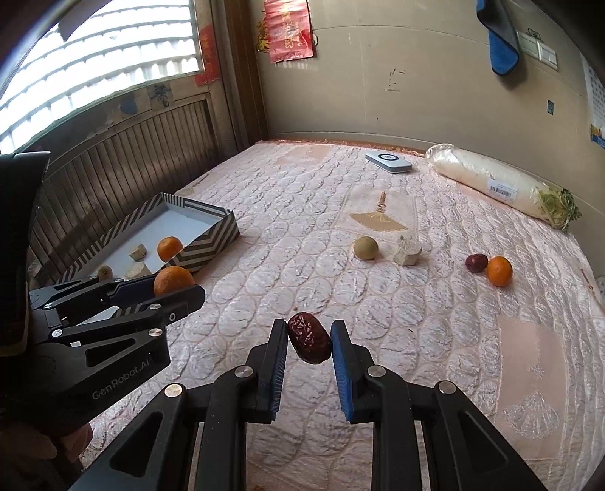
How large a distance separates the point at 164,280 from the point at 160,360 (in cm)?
6.9

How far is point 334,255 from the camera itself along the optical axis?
24.2cm

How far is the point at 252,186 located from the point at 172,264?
236 mm

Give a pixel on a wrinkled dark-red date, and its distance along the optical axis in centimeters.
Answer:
[309,342], 10.7 centimeters

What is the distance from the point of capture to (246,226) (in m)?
0.297

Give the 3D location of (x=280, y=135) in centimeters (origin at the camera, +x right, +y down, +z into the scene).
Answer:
(-9.2, -50.6, 78.2)

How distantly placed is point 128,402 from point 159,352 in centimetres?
12.6

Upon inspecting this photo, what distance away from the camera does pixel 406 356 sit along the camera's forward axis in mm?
155

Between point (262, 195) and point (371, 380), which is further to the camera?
point (262, 195)

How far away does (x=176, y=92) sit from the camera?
423 mm

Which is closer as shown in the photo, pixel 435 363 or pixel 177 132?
pixel 435 363

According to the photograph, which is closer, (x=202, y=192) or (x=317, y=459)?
(x=317, y=459)

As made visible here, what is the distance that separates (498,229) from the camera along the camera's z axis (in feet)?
0.814

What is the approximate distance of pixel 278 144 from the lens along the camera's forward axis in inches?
23.17

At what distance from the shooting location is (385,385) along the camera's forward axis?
69 millimetres

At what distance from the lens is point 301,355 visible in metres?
0.109

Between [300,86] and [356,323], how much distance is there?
79.8 centimetres

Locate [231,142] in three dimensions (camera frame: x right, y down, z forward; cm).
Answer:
(-25.1, -43.8, 69.4)
